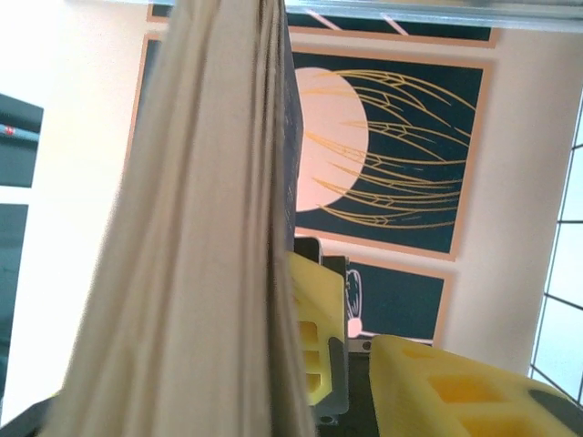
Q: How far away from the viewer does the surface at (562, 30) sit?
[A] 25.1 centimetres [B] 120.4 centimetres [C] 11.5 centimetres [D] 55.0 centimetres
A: D
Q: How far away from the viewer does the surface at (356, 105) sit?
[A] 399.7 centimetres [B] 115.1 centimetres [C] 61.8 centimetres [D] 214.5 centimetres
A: C
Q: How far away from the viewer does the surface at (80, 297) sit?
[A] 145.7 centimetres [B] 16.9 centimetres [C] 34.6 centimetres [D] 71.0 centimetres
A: D
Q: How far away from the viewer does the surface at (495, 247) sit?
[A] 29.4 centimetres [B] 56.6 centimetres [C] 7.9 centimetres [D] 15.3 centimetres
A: B
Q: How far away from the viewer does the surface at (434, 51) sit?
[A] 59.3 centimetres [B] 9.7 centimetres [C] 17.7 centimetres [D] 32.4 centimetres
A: A
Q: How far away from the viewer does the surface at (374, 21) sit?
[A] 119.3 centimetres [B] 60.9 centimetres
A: B
